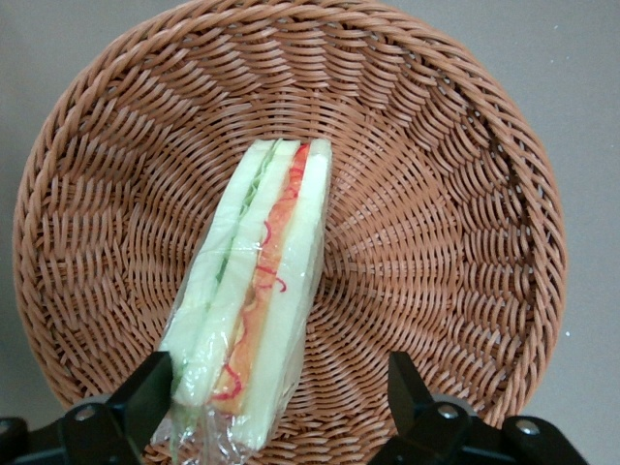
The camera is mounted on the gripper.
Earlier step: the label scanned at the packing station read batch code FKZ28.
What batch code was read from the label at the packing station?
The batch code was FKZ28.

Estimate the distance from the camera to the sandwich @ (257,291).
The camera is 6.1 inches from the sandwich @ (257,291).

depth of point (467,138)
About 7.7 inches from the camera.

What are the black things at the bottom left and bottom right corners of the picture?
The gripper's fingers

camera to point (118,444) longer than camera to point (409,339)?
no

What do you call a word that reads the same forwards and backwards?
A palindrome

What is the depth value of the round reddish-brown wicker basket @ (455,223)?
I'd estimate 9.0 inches.

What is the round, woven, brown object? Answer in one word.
Basket

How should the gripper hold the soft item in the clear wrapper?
Grip it gently across its sides so that it doesn't get squashed.

